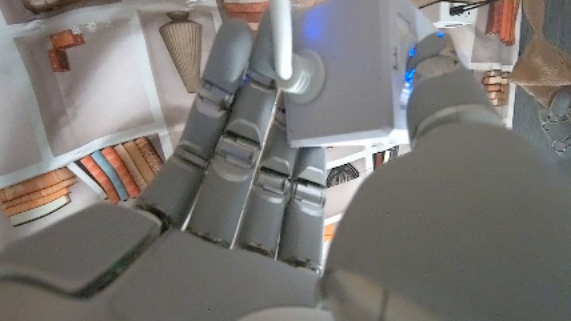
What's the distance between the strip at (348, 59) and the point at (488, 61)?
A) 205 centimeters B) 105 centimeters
B
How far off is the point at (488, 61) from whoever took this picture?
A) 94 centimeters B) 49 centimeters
A
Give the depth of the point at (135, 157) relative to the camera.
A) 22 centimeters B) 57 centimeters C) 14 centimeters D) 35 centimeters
B
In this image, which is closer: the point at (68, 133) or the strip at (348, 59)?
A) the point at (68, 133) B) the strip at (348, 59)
B
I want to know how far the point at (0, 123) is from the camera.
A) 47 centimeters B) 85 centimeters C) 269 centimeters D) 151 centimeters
A
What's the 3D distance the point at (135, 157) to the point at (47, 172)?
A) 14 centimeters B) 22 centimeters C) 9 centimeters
A
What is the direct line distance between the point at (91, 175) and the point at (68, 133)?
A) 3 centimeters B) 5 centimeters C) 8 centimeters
C
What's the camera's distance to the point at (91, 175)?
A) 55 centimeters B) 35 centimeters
A
